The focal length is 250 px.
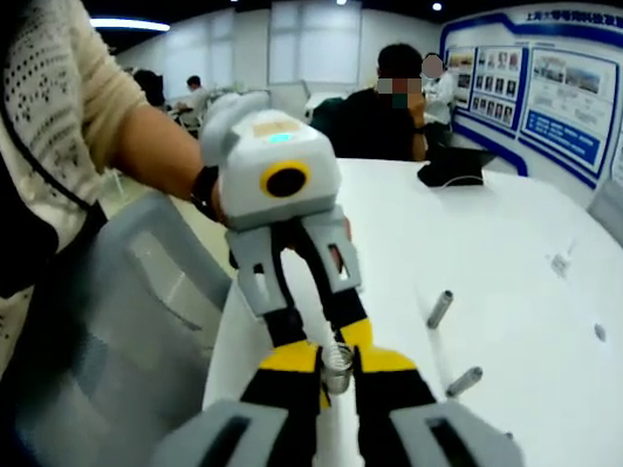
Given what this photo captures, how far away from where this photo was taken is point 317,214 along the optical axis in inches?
6.92

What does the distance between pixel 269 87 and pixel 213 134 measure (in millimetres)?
4618

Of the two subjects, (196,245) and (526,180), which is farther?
(526,180)

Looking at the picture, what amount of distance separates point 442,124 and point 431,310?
2.209 meters

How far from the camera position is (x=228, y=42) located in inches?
131.76

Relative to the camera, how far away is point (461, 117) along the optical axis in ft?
9.791

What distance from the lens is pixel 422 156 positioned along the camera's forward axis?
969mm

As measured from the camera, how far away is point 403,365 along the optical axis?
0.256ft

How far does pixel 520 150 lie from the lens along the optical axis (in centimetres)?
189.3

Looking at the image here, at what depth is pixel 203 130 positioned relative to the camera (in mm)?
127

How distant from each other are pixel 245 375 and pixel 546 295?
458 millimetres

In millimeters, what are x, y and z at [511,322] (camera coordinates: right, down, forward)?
(267, 125, 238)

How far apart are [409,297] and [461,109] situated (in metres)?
3.962

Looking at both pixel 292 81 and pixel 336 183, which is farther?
pixel 292 81

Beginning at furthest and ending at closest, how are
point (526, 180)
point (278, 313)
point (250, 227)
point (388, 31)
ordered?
1. point (388, 31)
2. point (526, 180)
3. point (250, 227)
4. point (278, 313)

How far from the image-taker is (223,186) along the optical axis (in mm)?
138

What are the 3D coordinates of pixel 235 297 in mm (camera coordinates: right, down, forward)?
(-99, 83, 304)
